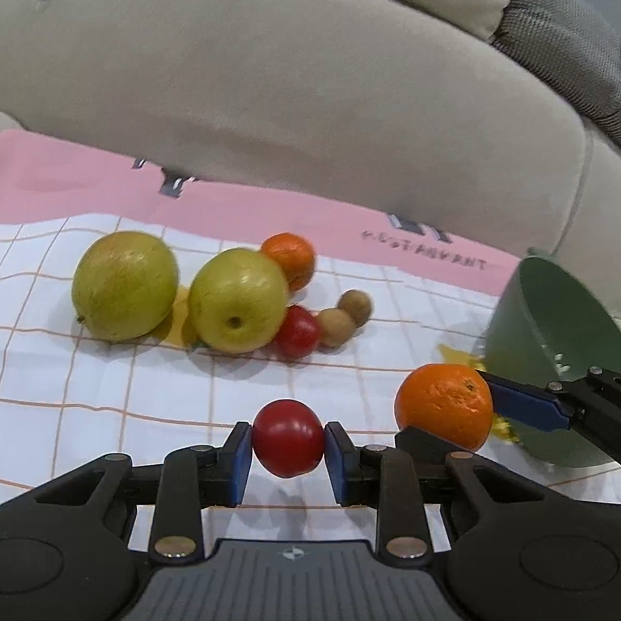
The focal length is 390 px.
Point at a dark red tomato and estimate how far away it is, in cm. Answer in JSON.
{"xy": [289, 444], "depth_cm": 13.8}
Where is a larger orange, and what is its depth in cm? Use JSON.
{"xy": [447, 401], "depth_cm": 15.1}
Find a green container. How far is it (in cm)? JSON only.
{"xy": [549, 330], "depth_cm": 34.8}
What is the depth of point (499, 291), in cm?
40.6
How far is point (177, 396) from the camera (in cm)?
21.5
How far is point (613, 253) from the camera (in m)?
0.523
